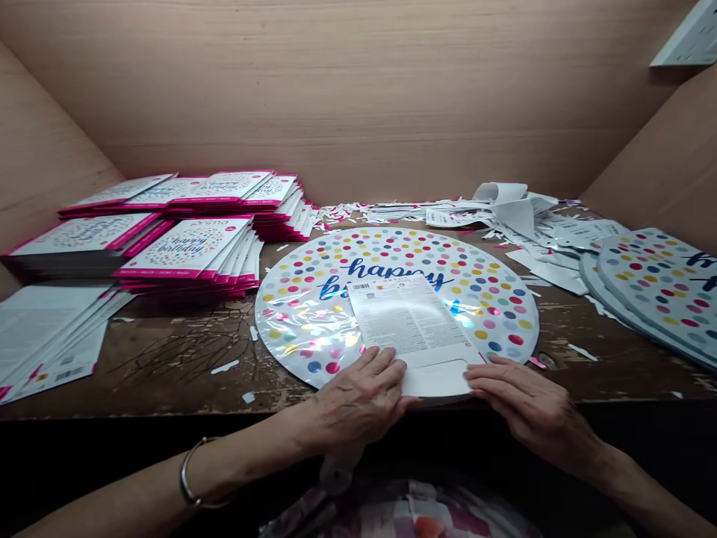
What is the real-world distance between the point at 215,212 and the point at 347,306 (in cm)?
33.8

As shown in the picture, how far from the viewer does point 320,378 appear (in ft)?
0.898

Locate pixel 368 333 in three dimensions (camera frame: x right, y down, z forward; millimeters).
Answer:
(13, 115, 315)

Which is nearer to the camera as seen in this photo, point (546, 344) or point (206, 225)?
point (546, 344)

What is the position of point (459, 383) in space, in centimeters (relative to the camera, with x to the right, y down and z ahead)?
(11.3, 17.1, 26.3)

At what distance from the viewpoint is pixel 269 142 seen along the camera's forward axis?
0.527 metres

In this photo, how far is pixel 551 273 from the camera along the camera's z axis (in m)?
0.416

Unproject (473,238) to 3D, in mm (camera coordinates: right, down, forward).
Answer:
(254, -88, 512)

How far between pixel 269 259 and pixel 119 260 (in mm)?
219

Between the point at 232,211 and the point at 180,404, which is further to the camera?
the point at 232,211

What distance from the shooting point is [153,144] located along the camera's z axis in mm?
546

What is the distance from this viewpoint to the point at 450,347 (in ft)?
0.989

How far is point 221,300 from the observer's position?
38.3cm

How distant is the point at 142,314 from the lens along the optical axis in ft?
1.198

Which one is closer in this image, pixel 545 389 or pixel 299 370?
pixel 545 389

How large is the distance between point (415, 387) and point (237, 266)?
336 mm

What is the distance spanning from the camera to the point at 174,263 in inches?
13.52

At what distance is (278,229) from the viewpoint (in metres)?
0.492

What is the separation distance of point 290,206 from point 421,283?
351 mm

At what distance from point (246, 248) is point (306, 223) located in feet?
0.603

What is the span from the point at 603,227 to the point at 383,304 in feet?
1.952

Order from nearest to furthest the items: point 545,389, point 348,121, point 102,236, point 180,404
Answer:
point 545,389, point 180,404, point 102,236, point 348,121

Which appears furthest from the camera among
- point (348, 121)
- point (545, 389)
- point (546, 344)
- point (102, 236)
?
point (348, 121)
